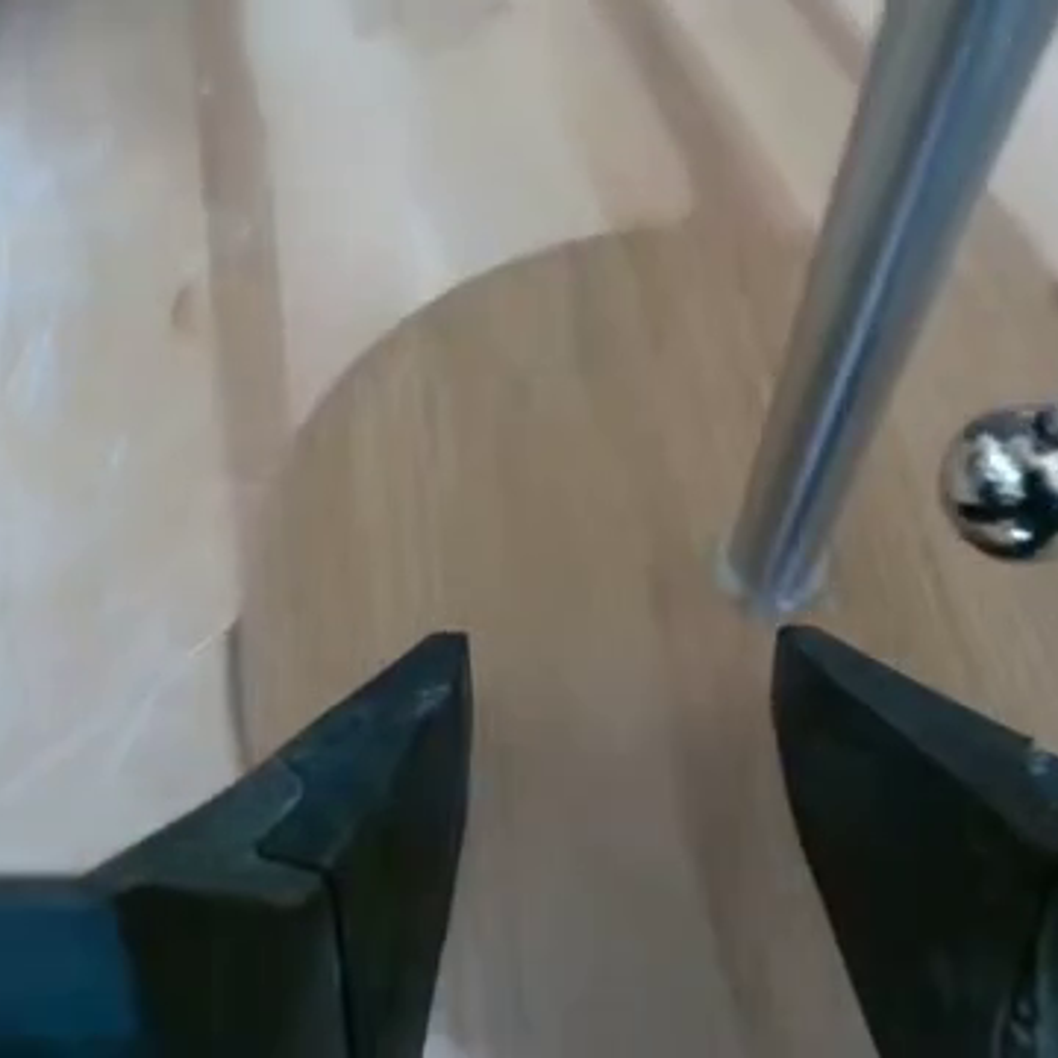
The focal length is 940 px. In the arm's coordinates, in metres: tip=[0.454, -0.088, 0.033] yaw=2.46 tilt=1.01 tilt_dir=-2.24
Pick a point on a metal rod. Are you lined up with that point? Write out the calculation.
Metal rod: at (968, 54)
Spot straight below the gripper: (623, 782)
Offset right in the image ≈ 0.021 m
Offset up in the image ≈ 0.017 m
Image right, in the arm's axes = (cos(yaw), sin(yaw)) = (cos(2.46), sin(2.46)) = (-0.777, 0.630)
Image up, in the arm's axes = (-sin(yaw), cos(yaw)) = (-0.630, -0.777)
Move = offset right * image right + offset up * image up = 0.021 * (-0.777, 0.630) + 0.017 * (-0.630, -0.777) = (-0.027, 0.000) m
Goal = tip + move = (0.454, -0.088) + (-0.027, 0.000) = (0.427, -0.088) m
Distance to move = sqrt((-0.027)^2 + 0.000^2) = 0.027 m
Lined up (within 0.02 m)? 0.027 >= 0.02, so no
